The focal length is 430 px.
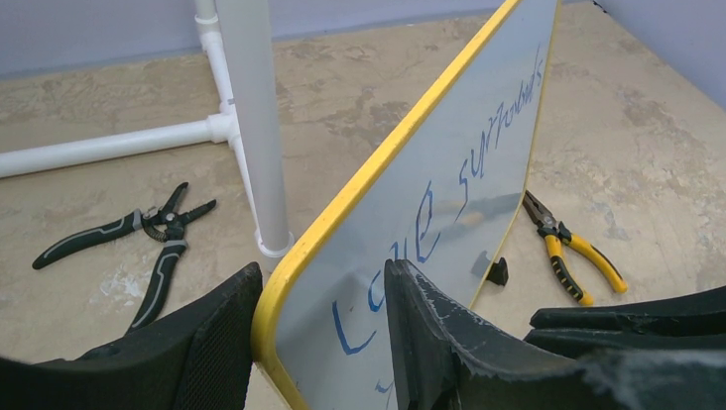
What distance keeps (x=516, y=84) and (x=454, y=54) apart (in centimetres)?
41.5

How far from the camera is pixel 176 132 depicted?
48.9 centimetres

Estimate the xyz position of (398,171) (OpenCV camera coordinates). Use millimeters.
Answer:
(14, -13, 168)

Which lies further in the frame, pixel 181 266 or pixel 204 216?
pixel 204 216

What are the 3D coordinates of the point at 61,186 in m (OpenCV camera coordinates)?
(-0.328, -0.020, 0.453)

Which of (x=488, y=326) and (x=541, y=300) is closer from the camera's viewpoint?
(x=488, y=326)

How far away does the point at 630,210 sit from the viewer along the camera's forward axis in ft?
1.75

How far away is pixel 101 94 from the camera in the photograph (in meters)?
0.54

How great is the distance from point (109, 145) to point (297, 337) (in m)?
0.44

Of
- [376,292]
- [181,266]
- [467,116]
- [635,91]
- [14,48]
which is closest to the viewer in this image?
[376,292]

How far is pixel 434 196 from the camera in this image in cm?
21.7

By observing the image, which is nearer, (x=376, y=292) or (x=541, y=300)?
(x=376, y=292)

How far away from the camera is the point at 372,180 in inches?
5.97

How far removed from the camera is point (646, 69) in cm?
72.4

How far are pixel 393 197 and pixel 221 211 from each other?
1.086ft

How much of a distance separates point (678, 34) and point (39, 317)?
40.56 inches

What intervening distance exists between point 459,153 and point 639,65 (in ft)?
2.25

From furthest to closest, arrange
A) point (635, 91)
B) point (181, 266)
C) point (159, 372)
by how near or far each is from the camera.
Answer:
point (635, 91) → point (181, 266) → point (159, 372)

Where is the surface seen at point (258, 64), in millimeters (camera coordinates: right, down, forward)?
(-56, -75, 225)

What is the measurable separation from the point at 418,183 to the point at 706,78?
2.701 feet

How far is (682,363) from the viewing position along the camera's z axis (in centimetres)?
3.5

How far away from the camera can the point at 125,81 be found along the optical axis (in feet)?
1.83

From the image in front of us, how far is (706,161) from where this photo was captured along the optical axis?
1.988ft
